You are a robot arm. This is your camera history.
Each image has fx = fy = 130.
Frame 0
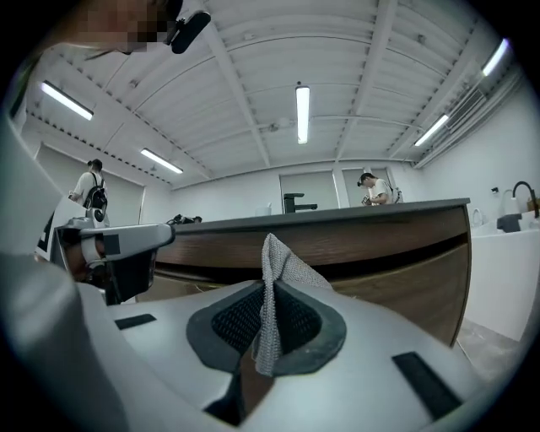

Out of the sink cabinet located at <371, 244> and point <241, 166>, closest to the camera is the sink cabinet located at <371, 244>.
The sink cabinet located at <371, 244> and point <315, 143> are 3.3 metres apart.
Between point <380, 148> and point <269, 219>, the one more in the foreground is point <269, 219>.
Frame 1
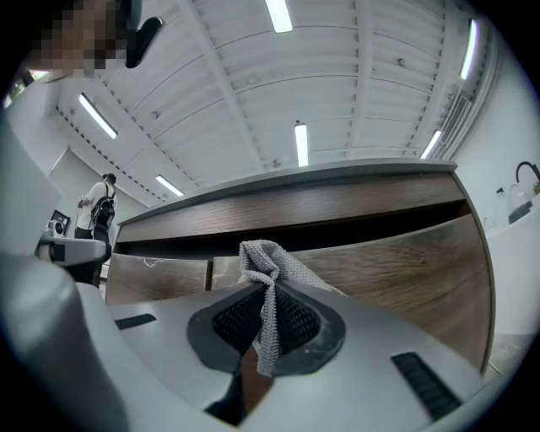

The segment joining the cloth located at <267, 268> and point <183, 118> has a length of 2.7 metres.
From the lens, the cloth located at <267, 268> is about 0.1 metres away.
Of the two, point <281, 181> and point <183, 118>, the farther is point <183, 118>.
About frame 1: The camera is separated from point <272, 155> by 2.4 metres.
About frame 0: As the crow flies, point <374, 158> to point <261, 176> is 3.3 metres.
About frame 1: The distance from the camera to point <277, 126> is 1.9 metres.
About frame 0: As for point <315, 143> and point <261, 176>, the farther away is point <261, 176>.
